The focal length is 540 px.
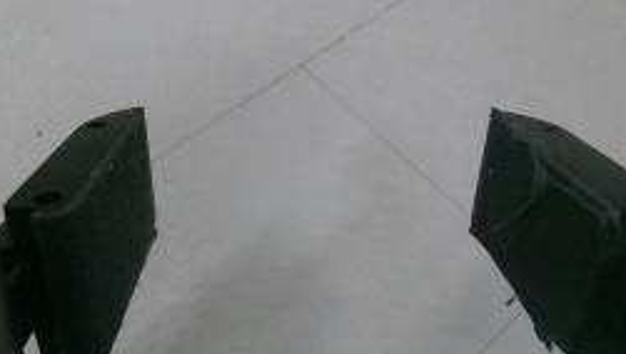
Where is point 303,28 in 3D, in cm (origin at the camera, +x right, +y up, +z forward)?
(-0.3, 4.8, 17.6)

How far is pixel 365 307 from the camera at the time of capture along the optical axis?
0.428 feet

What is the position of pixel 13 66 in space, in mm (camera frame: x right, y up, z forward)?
(-92, 34, 162)

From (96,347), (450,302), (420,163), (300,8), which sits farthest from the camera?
(300,8)

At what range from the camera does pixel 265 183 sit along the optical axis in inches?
5.76

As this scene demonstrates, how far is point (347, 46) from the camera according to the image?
17.3cm

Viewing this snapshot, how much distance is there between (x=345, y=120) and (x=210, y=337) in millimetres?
72

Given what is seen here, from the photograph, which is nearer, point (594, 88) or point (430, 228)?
point (430, 228)

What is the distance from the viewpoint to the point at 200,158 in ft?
0.489

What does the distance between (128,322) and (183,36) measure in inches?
3.63

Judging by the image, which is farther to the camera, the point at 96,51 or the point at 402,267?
the point at 96,51

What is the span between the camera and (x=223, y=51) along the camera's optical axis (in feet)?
0.556

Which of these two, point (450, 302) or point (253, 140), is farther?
point (253, 140)

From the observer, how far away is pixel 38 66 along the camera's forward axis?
0.532ft

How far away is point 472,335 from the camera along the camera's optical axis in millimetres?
129

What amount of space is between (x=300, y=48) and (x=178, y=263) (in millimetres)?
78

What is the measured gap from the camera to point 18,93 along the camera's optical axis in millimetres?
157

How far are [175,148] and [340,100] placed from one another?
0.050 metres

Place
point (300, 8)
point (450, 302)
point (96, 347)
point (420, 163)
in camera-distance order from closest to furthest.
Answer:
point (96, 347)
point (450, 302)
point (420, 163)
point (300, 8)

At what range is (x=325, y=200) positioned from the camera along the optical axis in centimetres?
14.5

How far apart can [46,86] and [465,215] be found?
0.415 feet

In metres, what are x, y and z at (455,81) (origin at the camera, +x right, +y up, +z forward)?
(0.043, 0.029, 0.168)

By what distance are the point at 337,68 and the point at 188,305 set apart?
0.085 metres
